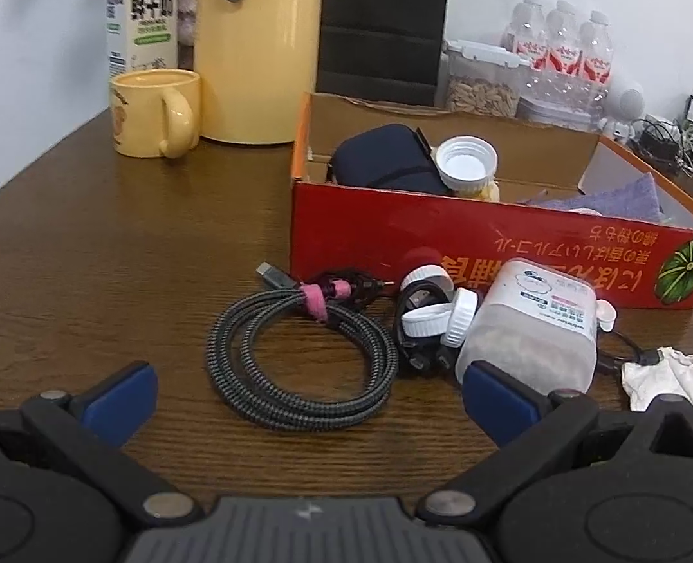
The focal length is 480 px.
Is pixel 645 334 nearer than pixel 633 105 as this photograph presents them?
Yes

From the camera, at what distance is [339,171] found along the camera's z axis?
1.140 ft

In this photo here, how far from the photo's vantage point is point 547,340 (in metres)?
0.209

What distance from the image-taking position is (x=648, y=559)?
4.3 cm

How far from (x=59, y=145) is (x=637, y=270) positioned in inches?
22.41

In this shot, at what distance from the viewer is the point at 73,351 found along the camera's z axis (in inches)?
8.67

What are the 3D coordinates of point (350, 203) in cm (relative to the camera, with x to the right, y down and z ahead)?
(0.2, -4.1, 25.1)

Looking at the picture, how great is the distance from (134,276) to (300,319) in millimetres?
111

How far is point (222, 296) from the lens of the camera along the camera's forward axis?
27.7 centimetres

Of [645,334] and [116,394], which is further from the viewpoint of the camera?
[645,334]

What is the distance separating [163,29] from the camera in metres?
0.501

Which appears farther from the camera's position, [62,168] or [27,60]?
[27,60]

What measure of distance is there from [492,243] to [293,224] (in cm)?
11.4

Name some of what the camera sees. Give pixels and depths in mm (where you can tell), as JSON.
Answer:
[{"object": "clear jar", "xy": [533, 325]}, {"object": "coiled braided cable", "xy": [302, 364]}, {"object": "yellow jug", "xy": [257, 29], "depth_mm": 428}, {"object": "yellow mug", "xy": [154, 113], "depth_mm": 414}, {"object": "red cardboard box", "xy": [508, 255], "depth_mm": 275}, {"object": "milk carton", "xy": [141, 10], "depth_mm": 466}]

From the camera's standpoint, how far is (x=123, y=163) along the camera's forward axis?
429 millimetres

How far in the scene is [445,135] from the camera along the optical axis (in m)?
0.460

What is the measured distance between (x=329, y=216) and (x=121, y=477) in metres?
0.203

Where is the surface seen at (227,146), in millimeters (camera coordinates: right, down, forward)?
(-127, -144, 489)
